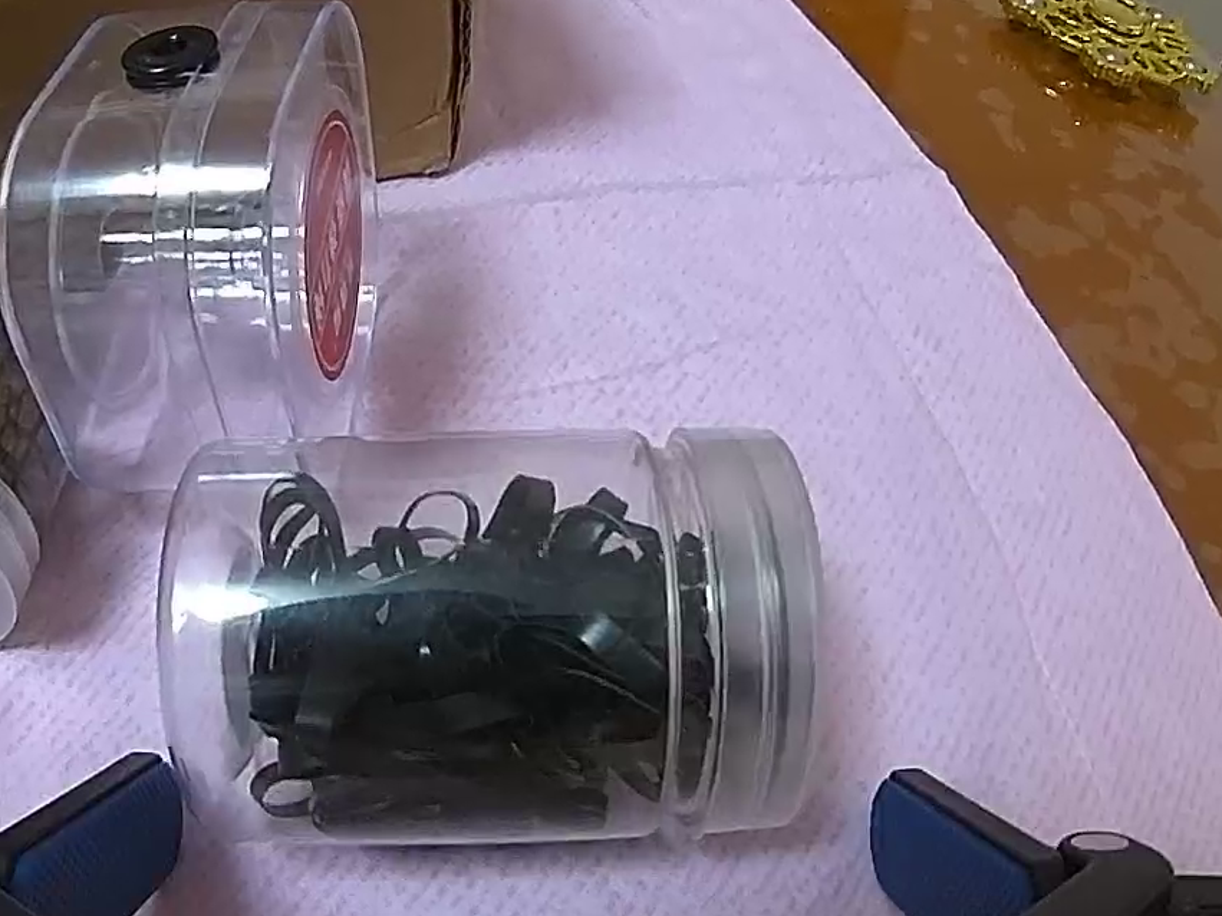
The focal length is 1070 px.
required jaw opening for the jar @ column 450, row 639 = 0.048 m
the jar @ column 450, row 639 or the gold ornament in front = the jar
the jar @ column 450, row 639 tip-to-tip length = 0.073 m
